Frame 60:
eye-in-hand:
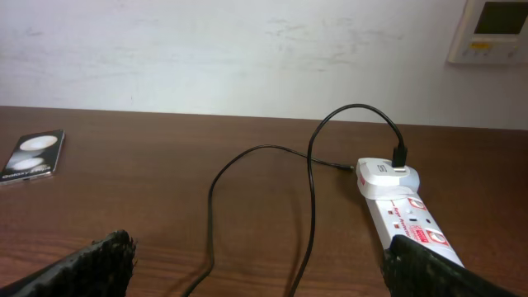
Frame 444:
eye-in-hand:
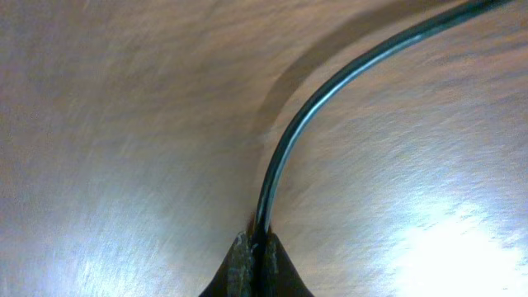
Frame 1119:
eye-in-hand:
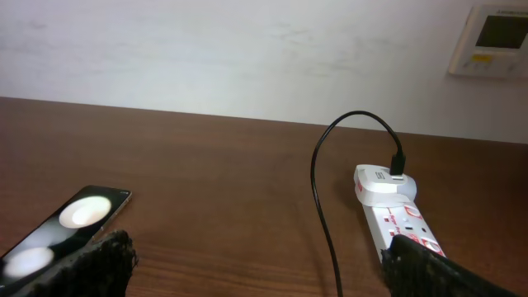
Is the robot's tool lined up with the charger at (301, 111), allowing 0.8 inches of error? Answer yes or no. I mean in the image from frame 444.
No

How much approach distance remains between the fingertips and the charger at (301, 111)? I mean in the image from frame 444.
0.5 inches

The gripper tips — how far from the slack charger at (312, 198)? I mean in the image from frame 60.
11.7 inches

